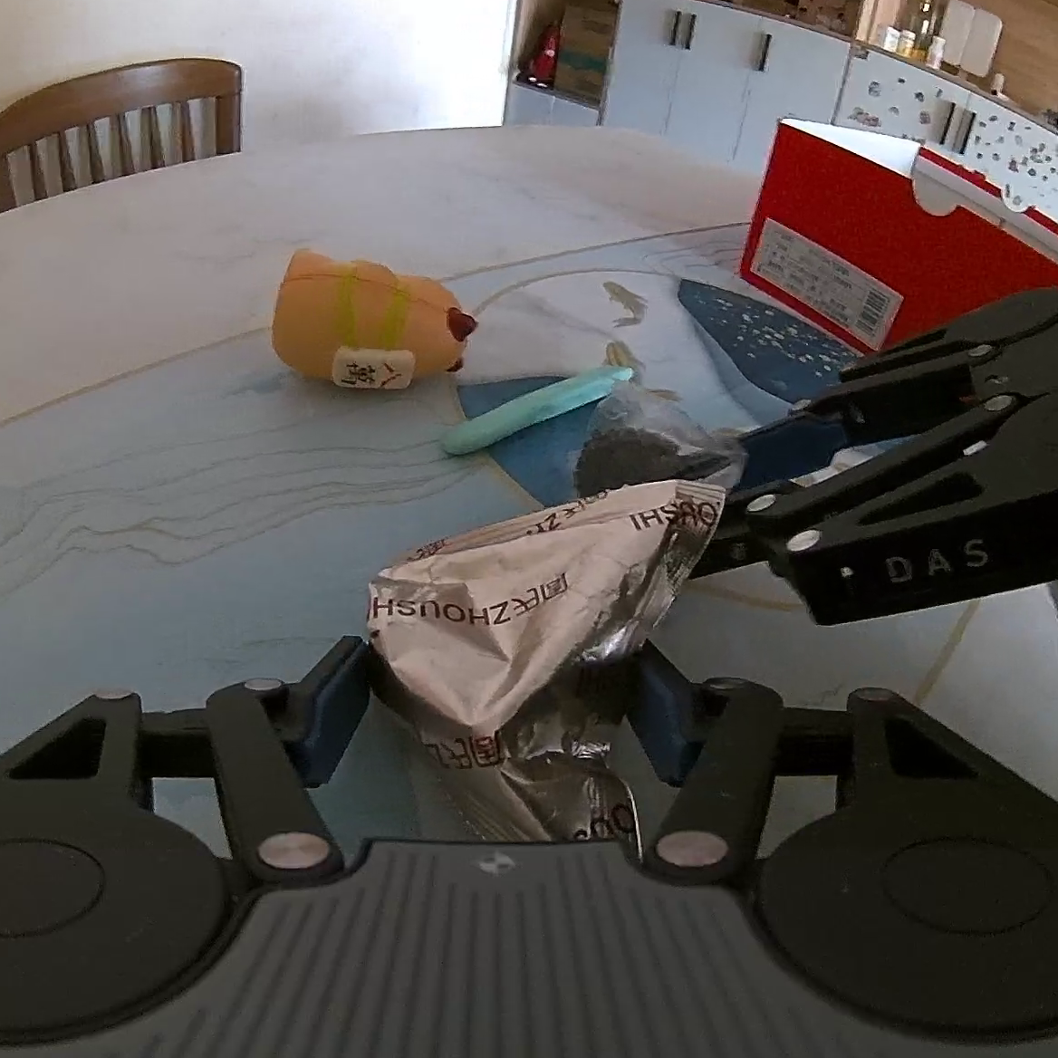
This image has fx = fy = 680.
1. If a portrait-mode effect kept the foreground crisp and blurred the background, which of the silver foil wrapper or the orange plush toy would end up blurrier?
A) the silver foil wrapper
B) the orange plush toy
B
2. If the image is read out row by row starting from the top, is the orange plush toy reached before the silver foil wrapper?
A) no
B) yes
B
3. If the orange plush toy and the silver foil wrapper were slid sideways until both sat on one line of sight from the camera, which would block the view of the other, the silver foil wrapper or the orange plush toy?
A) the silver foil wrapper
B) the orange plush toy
A
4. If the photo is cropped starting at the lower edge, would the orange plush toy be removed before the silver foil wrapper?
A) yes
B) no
B
